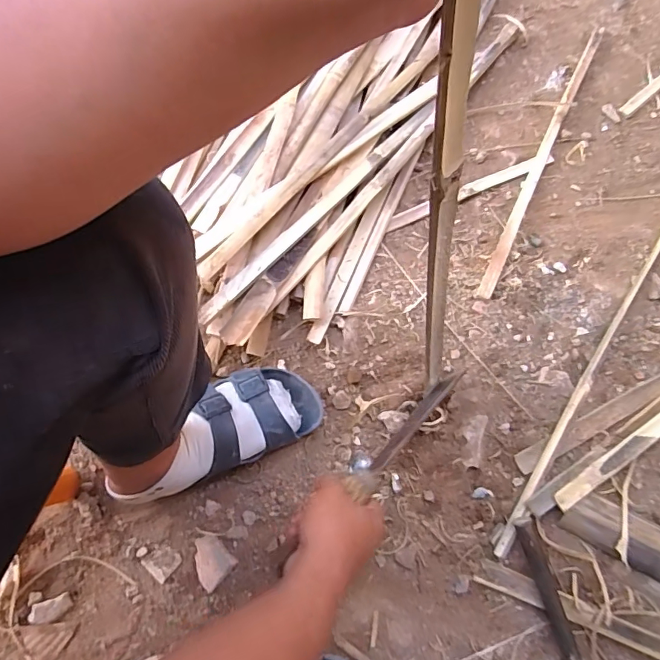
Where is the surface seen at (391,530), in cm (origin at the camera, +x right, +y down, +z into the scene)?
(7.8, 25.5, 60.5)

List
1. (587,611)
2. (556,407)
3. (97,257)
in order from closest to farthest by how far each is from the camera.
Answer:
(97,257) < (587,611) < (556,407)

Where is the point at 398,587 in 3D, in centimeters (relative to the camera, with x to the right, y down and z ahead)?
(8.5, 32.1, 59.2)

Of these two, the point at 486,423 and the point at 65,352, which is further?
the point at 486,423

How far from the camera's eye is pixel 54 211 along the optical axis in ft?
0.666

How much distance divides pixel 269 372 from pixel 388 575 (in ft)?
0.967

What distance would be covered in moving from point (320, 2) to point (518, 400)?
0.592 m

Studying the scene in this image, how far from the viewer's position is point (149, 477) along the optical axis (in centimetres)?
51.8

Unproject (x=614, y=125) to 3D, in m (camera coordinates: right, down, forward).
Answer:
(0.478, -0.343, 0.798)

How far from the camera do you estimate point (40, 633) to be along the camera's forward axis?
556 millimetres

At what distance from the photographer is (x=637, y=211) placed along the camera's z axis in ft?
2.450

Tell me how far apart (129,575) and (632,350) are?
0.751 metres

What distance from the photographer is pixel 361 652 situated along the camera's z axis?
56.9cm

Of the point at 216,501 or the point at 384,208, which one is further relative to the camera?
the point at 384,208

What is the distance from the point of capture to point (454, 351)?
0.675 meters

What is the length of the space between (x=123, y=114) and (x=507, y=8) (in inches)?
36.64

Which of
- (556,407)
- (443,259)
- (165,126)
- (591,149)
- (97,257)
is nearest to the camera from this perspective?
(165,126)

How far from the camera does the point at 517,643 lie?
57.4 centimetres

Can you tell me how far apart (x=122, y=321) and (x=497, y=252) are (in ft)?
1.965

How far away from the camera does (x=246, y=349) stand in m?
0.654

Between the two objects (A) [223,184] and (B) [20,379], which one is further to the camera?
(A) [223,184]

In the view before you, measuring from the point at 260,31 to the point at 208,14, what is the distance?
0.020 m

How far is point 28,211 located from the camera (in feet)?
0.649
